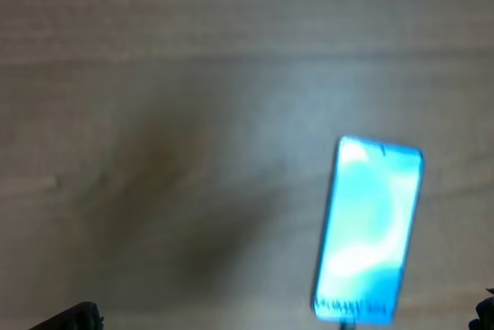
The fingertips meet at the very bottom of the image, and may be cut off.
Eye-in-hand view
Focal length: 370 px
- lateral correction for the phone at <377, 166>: right
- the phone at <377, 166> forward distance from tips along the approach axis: 21.6 centimetres
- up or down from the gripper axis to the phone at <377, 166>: down
